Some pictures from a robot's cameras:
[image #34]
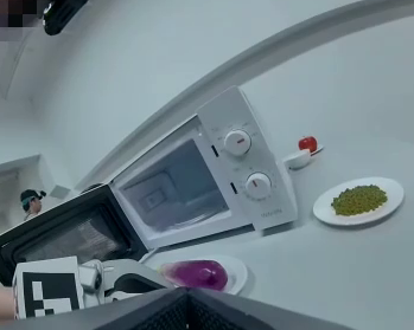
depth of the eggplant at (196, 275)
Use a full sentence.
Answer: In camera coordinates, the eggplant at (196, 275) has a depth of 8.7 inches.
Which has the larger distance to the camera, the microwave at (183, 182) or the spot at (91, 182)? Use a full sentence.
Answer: Ranking the microwave at (183, 182) and the spot at (91, 182) by depth, the farther comes out as the spot at (91, 182).
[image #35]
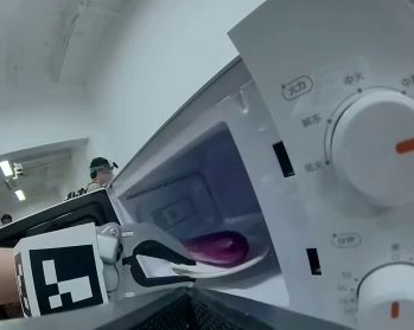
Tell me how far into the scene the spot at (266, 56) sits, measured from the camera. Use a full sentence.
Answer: The z-distance from the camera to the spot at (266, 56) is 3.2 inches.
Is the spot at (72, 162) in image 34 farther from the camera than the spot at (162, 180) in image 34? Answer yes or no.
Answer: Yes.
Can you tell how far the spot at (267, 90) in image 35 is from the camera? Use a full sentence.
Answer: Relative to the camera, the spot at (267, 90) in image 35 sits at a depth of 3.4 inches.
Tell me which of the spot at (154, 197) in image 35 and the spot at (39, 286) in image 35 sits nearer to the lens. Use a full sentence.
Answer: Depth-wise, of the spot at (154, 197) in image 35 and the spot at (39, 286) in image 35, the nearer is the spot at (39, 286) in image 35.
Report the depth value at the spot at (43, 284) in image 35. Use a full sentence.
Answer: The distance between the lens and the spot at (43, 284) in image 35 is 2.9 inches.
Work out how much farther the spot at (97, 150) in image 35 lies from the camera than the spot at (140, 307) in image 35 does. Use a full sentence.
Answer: The distance from the camera to the spot at (97, 150) in image 35 exceeds that to the spot at (140, 307) in image 35 by 87.9 inches.
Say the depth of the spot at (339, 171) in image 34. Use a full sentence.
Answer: The camera is separated from the spot at (339, 171) in image 34 by 16.5 inches.
